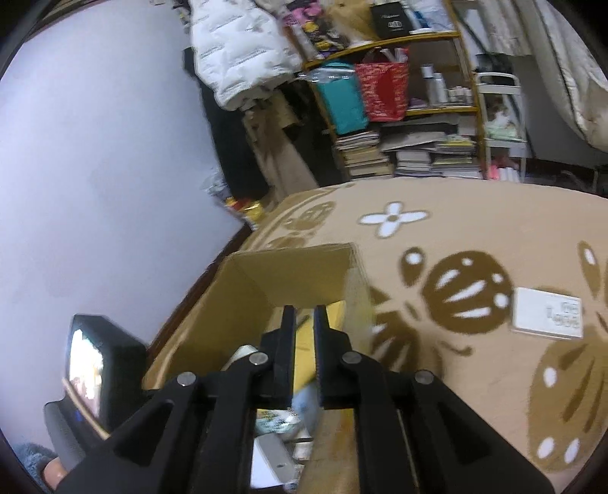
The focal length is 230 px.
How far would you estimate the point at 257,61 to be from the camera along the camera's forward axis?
0.576 m

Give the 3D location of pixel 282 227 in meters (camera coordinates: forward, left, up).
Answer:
(0.499, 0.044, 0.053)

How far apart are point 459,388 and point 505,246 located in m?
0.192

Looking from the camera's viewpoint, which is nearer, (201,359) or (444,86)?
(201,359)

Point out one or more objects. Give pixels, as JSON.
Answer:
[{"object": "white flat card box", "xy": [547, 313]}, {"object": "yellow lid", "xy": [334, 315]}]

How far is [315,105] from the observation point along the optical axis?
40.09 inches

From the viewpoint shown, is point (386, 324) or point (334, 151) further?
point (334, 151)

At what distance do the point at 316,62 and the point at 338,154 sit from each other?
0.453m

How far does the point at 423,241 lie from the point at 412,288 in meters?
0.079

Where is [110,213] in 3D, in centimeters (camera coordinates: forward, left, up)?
(75.6, 84.8, 16.9)

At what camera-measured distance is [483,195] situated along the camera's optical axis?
0.995 ft

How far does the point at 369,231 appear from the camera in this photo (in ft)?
1.162

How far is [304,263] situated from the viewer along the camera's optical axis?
0.737 feet

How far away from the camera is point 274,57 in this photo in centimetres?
58.5

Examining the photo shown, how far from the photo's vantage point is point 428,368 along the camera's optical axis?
184 millimetres

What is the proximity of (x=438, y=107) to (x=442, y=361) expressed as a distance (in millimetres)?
967

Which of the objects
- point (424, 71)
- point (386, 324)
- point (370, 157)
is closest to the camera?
point (386, 324)

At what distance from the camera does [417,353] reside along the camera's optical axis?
0.200 meters
